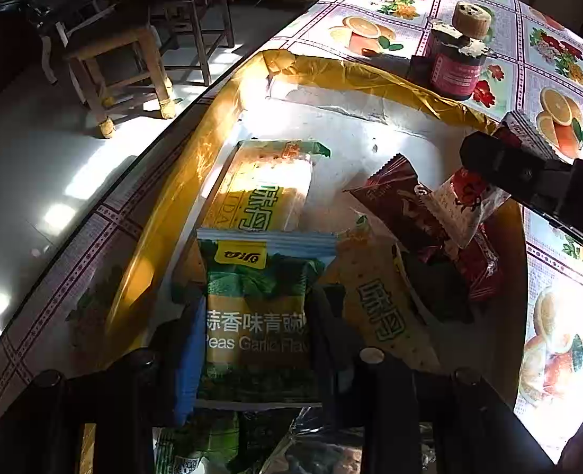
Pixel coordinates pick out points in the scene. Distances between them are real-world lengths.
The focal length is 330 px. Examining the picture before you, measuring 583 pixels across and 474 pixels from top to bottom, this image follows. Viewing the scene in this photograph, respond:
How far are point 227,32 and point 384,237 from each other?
1.77m

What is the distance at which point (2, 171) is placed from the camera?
3.939 feet

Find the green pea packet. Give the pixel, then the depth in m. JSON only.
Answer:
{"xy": [259, 319], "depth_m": 0.111}

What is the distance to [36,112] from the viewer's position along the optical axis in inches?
55.26

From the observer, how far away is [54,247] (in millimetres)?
1027

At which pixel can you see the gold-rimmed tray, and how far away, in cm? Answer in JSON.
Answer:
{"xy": [174, 218], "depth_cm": 15.7}

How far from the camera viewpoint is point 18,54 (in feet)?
5.12

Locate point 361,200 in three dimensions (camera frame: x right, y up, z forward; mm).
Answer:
(42, 21, 188)

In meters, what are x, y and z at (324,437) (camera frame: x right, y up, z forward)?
(0.015, -0.079, 0.111)

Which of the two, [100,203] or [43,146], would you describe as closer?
[100,203]

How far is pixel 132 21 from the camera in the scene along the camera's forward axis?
97.5 cm

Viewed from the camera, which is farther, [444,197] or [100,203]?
[100,203]

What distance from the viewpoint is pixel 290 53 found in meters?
0.20

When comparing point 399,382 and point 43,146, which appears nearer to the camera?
point 399,382

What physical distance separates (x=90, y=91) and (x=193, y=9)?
568 millimetres

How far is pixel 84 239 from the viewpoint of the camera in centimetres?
18.7

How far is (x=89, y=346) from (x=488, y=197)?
0.714 ft

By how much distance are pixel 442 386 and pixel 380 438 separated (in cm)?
2.9

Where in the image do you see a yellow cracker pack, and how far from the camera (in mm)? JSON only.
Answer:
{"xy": [264, 191], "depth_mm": 172}

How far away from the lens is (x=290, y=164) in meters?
0.18
